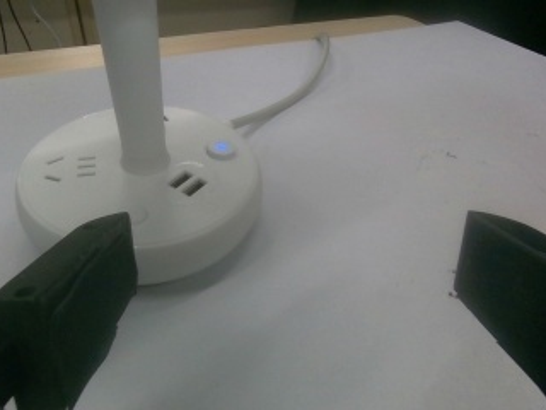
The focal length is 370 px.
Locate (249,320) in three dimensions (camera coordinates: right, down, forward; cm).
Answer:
(-1.0, 5.0, 16.1)

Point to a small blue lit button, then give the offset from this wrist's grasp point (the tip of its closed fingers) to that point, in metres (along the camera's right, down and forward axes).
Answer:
(219,149), offset (-0.034, -0.037, 0.080)

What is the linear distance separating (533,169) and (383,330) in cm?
20.3

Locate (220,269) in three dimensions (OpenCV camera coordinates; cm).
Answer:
(-2.5, 3.1, 17.8)

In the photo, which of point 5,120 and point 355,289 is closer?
point 355,289

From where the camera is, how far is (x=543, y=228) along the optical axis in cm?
23.4

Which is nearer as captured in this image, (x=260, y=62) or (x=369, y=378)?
(x=369, y=378)

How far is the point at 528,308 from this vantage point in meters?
0.065

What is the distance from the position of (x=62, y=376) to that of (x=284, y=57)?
364mm

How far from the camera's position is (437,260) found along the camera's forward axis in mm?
202

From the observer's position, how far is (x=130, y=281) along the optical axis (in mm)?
87

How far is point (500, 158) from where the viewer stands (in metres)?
0.288

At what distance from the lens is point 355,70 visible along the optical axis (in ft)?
1.228

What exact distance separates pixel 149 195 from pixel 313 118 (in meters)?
0.168

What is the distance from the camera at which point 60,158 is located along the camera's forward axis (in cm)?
17.5

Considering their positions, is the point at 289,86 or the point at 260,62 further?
the point at 260,62

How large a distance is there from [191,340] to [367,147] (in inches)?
7.40

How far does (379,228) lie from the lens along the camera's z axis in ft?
0.702
